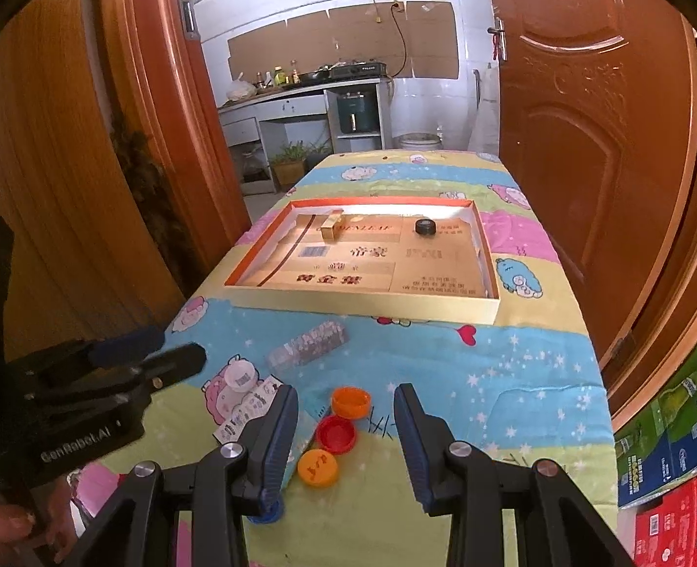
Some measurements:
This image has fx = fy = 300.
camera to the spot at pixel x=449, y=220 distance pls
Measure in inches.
Around 17.0 in
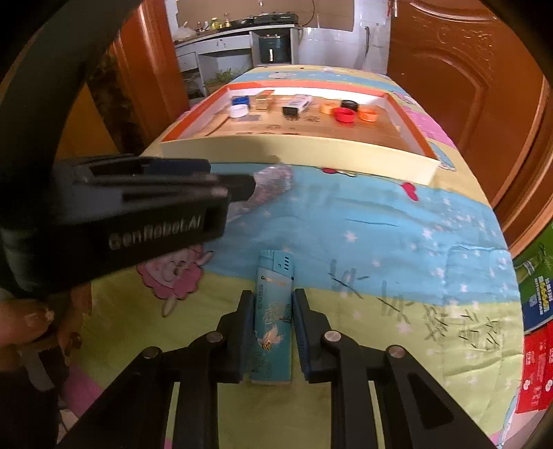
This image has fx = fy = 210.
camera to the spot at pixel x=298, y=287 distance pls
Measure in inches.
Around 5.2 in
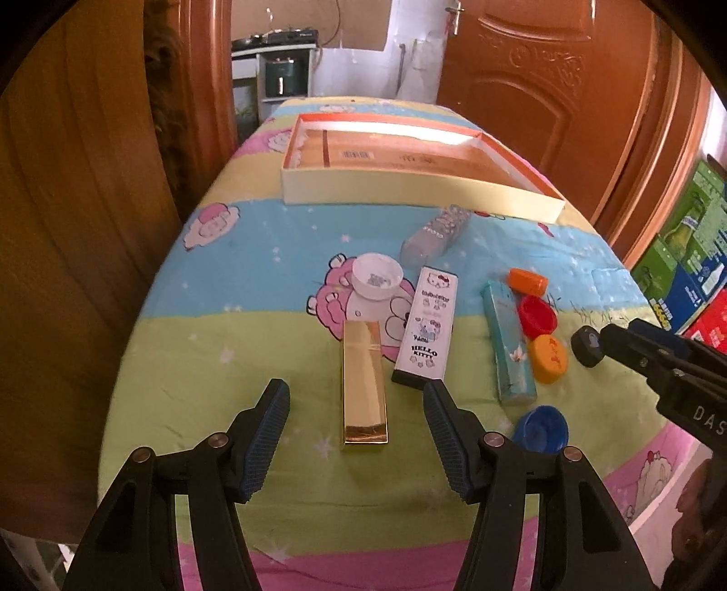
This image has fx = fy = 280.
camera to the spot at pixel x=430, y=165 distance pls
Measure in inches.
Around 11.6 in
